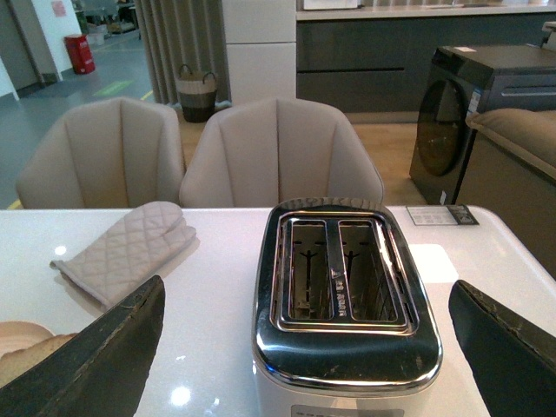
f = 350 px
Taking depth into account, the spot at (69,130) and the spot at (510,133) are 150.4 cm apart.
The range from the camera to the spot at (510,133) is 130.7 cm.
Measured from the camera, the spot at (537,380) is 7.1 cm away.
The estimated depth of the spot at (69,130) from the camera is 93.4 cm.
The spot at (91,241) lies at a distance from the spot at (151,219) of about 12.3 cm.
